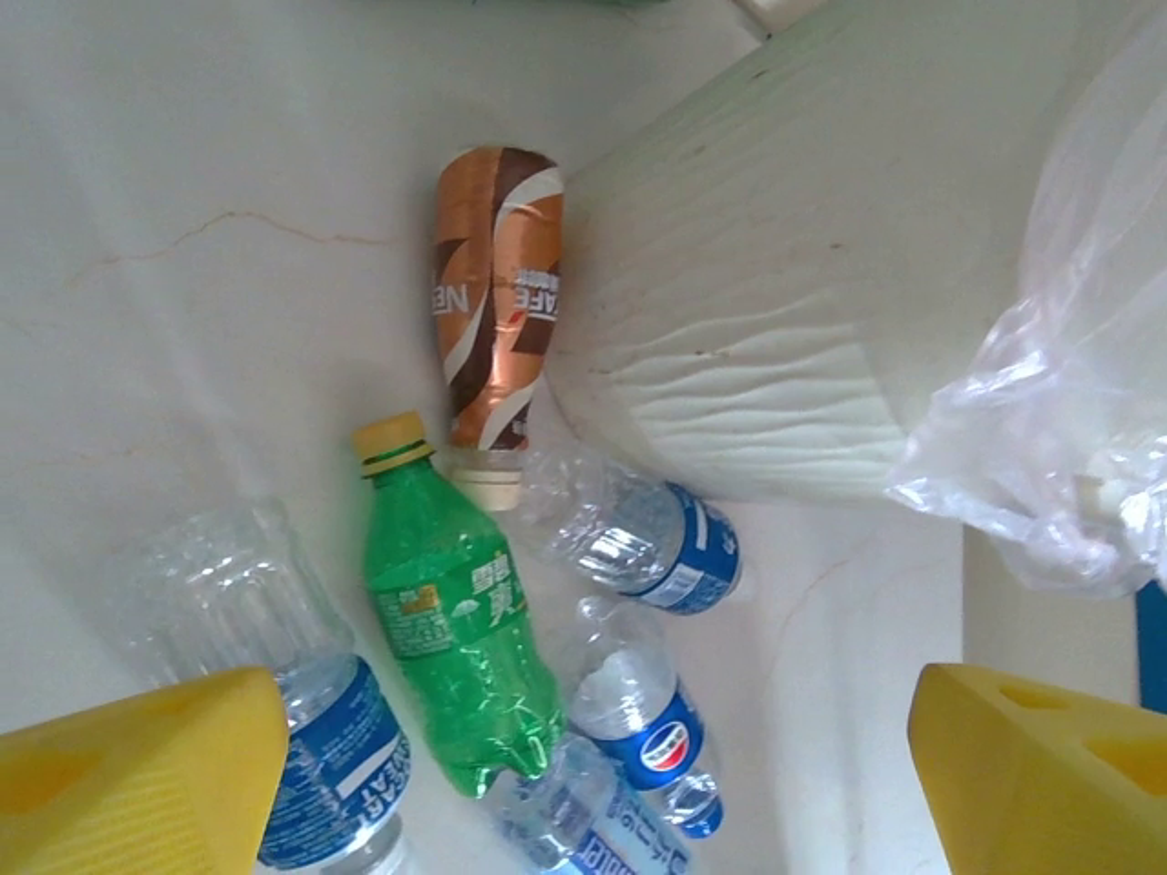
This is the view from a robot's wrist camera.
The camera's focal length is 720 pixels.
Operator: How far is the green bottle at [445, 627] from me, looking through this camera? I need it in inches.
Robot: 11.0 in
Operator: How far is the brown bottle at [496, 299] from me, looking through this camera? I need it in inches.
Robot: 12.4 in
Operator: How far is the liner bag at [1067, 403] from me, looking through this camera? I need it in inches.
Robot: 7.4 in
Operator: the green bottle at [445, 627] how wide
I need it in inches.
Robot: 2.3 in
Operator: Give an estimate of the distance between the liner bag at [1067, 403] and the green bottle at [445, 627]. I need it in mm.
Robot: 221 mm
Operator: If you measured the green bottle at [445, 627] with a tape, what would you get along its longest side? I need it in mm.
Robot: 153 mm
